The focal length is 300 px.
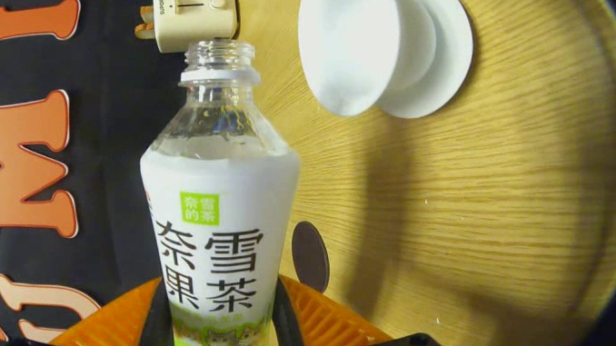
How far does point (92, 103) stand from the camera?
51.4 centimetres

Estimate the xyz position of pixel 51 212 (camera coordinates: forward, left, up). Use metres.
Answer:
(0.451, 0.552, -0.112)

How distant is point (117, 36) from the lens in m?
0.499

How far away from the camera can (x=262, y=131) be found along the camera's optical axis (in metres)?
0.094

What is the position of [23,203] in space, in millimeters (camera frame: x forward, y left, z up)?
(410, 616, -94)

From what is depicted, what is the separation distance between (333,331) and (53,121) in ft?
2.338

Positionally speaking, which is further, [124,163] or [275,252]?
[124,163]

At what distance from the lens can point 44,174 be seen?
0.447m

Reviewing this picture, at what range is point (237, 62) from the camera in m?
0.091

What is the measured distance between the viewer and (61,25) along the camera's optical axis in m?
0.413

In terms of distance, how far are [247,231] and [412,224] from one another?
140 mm

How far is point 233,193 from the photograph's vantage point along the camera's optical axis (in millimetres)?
84

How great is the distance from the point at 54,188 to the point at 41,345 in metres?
0.638

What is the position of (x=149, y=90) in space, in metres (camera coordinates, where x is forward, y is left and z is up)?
(0.585, 0.365, 0.226)

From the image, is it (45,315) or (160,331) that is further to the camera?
(45,315)

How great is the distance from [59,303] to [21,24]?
832 mm

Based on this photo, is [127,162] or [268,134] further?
[127,162]

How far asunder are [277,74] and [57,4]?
0.612 m

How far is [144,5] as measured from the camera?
1.639ft

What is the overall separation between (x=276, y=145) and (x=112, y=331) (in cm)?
10.0

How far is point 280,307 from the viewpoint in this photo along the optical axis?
0.388ft
